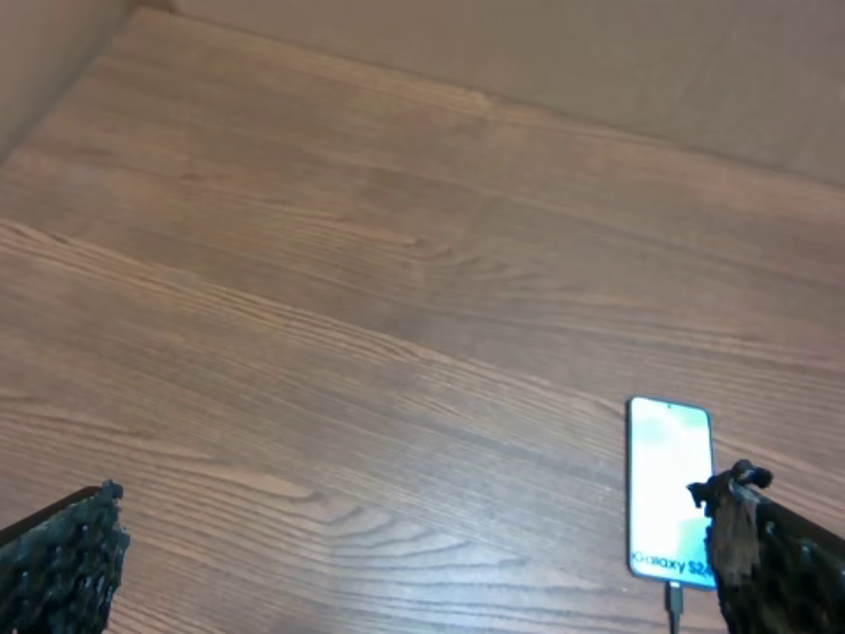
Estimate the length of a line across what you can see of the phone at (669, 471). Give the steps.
True size ≈ 15.6 cm
Opposite edges: (668, 401), (671, 579)
Apparent size = √((671 - 668)² + (579 - 401)²) = 178 px
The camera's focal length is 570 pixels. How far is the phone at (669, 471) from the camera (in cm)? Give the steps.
Depth = focal length × true size / apparent size = 570 × 15.6 / 178 = 50.0 cm
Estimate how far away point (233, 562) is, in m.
0.456
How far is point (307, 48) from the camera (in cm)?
75.4
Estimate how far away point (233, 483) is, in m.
0.485
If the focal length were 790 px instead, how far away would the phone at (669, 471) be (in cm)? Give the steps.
Depth = focal length × true size / apparent size = 790 × 15.6 / 178 = 69.2 cm
